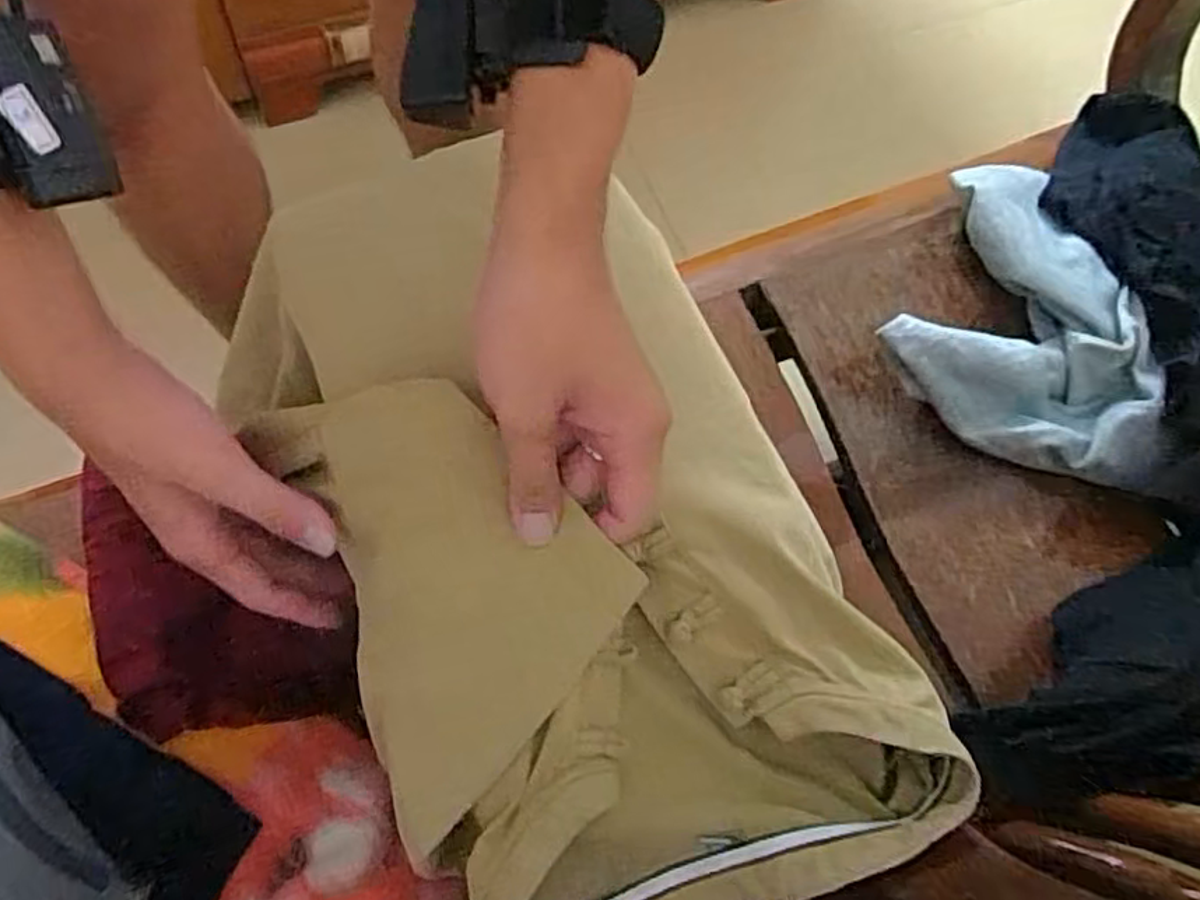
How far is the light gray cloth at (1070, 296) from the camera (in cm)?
69.6
